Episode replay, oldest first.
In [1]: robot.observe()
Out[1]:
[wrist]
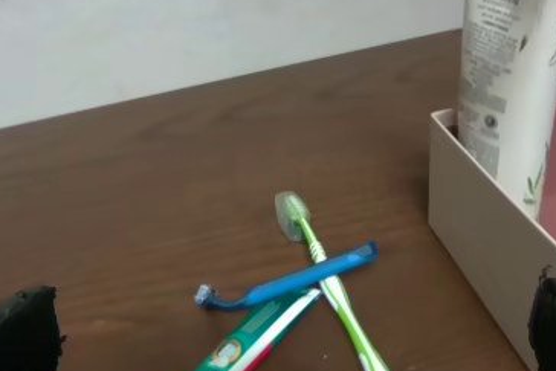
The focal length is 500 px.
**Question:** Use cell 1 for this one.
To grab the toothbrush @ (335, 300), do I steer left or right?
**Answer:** right

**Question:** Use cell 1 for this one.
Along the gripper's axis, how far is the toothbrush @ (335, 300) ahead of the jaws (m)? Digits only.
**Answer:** 0.155

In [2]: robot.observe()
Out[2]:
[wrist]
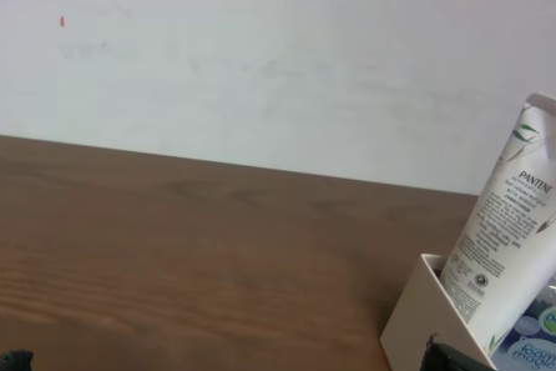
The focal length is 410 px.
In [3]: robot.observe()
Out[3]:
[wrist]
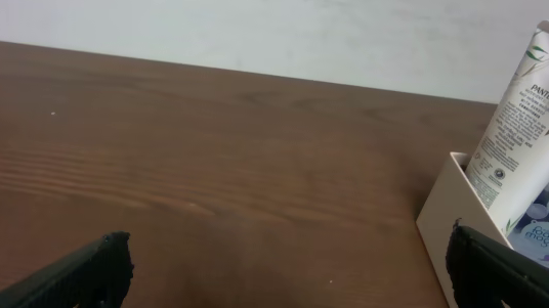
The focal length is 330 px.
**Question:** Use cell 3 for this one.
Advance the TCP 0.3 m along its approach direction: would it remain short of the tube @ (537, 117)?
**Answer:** No

